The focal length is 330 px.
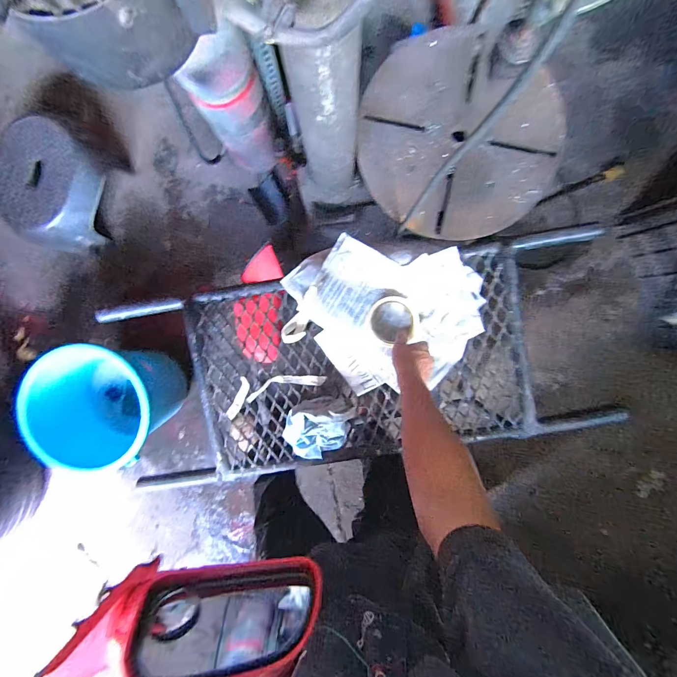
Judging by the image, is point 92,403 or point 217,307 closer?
point 217,307

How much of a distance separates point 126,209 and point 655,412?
6.580 feet

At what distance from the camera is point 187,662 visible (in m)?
0.668

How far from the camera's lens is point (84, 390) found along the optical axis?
1.014 metres

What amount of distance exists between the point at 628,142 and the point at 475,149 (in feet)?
3.494

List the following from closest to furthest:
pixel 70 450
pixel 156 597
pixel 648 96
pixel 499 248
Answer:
pixel 156 597, pixel 499 248, pixel 70 450, pixel 648 96

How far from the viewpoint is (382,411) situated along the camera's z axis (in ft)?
2.238

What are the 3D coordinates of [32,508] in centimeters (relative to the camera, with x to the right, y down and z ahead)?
(-120.4, 66.7, 128.7)

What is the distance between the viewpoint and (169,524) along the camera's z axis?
1288 millimetres

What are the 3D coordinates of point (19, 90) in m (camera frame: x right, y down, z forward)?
(-1.247, -0.970, 1.281)

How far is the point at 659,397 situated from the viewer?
1.103 metres

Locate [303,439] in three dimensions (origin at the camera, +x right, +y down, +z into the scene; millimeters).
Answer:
(-71, 204, 660)

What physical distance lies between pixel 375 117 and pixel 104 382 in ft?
3.569

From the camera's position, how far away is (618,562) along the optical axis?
115.0cm

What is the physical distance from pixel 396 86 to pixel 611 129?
45.54 inches

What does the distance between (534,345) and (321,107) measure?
3.876 feet

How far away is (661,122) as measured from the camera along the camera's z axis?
45.12 inches

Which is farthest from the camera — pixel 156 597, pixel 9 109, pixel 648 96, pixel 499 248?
pixel 9 109

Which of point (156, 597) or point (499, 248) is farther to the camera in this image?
point (499, 248)

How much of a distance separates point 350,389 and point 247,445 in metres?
0.247

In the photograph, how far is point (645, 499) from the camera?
116.3 cm

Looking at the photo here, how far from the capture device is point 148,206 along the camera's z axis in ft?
3.937

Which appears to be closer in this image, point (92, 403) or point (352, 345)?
point (352, 345)
